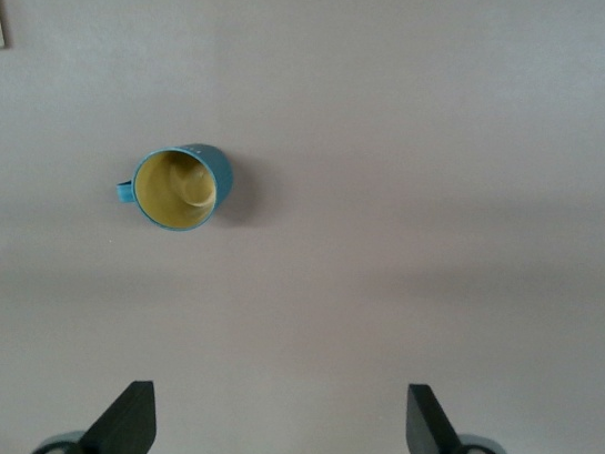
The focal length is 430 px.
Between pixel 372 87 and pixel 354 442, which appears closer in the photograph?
pixel 372 87

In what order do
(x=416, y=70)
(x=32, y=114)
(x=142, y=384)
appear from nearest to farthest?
(x=142, y=384), (x=416, y=70), (x=32, y=114)

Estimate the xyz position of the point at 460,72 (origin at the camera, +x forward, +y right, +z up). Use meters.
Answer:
(0.465, 0.172, 0.168)

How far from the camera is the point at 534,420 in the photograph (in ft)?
1.876

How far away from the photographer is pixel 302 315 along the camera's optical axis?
1.792 ft

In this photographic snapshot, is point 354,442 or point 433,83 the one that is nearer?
point 433,83

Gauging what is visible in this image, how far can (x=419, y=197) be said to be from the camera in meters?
0.501

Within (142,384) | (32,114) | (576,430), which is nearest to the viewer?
(142,384)

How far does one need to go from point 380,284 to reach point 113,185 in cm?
34.3

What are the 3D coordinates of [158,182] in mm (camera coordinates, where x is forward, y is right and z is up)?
(476, -158, 49)

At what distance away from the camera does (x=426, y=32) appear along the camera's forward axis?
0.456 metres

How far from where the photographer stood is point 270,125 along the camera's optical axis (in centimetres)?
48.8

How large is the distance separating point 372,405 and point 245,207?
1.047ft

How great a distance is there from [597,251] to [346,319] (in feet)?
1.041

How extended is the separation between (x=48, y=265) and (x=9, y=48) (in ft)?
0.829

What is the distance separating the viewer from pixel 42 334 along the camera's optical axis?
568 mm

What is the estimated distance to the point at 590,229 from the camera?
502 millimetres

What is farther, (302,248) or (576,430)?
(576,430)

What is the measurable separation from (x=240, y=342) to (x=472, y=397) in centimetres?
32.1

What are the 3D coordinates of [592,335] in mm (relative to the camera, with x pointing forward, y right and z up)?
(537, 374, -140)

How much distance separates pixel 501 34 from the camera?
45.3 cm

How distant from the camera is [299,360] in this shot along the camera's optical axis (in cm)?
56.3

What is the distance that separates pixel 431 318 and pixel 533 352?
0.479ft
